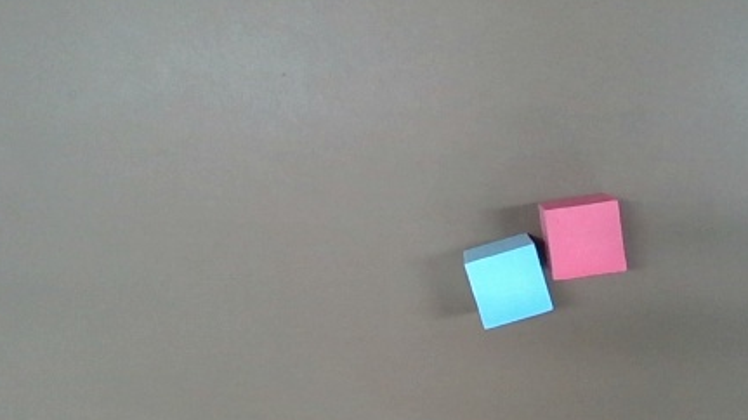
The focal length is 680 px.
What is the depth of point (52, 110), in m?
0.622
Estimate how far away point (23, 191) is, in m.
0.636
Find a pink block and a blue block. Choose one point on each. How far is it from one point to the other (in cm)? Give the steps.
Pink block: at (583, 231), depth ~ 55.0 cm
Blue block: at (505, 275), depth ~ 55.9 cm
Difference across the image ~ 7.2 cm
Depth difference = 55.9 - 55.0 = 0.9 cm
Total distance = sqrt(difference across the image**2 + depth difference**2) = sqrt(7.2**2 + 0.9**2) = 7.3 cm
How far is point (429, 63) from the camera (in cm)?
59.6
